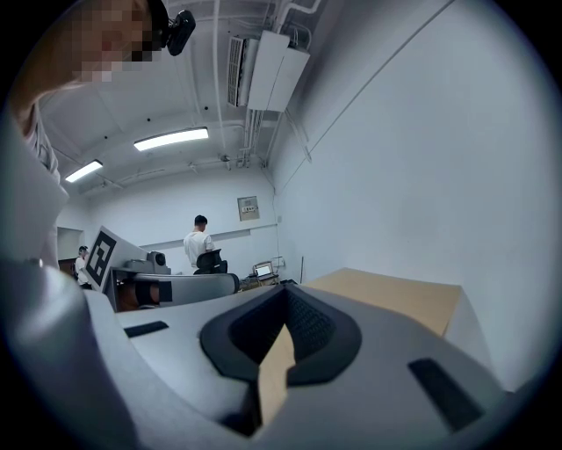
From where the picture was taken, the spot at (215,255) is about 1.23 m away.
The camera's distance to the spot at (245,118) comes out to 1.80 m.
The camera's distance to the spot at (246,271) comes out to 2.87 m.
The photo places the spot at (201,199) at a depth of 2.67 m.
From where the picture was taken, the spot at (375,192) is about 0.80 m away.
From the viewpoint of this photo, the spot at (243,235) is 2.91 m away.
